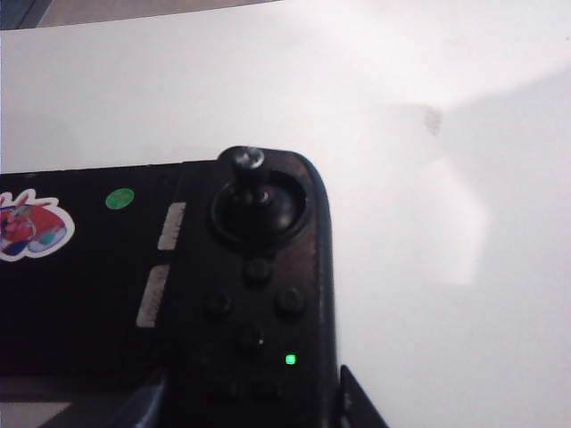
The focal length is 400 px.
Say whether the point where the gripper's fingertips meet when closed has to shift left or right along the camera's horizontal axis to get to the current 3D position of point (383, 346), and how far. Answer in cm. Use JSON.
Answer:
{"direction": "right", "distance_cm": 3.9}

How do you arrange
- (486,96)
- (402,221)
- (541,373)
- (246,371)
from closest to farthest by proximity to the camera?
(246,371) < (541,373) < (402,221) < (486,96)

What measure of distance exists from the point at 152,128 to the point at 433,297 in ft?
0.49

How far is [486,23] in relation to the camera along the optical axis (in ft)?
0.69

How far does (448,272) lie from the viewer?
142 millimetres

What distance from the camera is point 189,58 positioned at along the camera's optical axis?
22.5 cm

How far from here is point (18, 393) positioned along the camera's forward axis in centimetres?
11.7

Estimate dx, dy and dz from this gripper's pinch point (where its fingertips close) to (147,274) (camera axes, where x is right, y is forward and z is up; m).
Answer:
(-0.034, 0.026, 0.019)

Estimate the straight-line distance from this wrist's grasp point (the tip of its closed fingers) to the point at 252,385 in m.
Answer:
0.008

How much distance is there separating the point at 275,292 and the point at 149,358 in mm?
37

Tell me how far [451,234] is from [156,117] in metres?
0.15

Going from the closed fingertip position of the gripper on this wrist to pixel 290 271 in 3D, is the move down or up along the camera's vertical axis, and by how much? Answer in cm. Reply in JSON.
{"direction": "up", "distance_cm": 2.2}

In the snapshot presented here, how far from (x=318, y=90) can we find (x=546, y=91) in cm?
10.2

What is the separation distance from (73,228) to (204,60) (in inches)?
4.97

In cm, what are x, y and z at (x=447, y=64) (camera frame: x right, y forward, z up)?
(7.6, 19.8, 7.2)

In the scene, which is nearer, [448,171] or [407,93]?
[448,171]

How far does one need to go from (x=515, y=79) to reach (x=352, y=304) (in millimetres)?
132

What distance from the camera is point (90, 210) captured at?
142 millimetres

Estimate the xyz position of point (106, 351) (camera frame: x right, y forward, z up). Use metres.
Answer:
(-0.049, 0.108, -0.037)

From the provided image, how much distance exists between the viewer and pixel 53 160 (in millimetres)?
194

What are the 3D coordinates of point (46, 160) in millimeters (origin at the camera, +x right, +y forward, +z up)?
(-116, 195, 25)

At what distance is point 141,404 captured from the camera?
0.265 ft

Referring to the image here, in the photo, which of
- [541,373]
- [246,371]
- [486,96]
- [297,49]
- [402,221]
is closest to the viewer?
[246,371]

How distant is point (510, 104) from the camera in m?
0.18

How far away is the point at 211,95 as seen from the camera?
0.21 meters

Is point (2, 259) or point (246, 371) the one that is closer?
point (246, 371)

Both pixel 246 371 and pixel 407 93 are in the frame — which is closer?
pixel 246 371
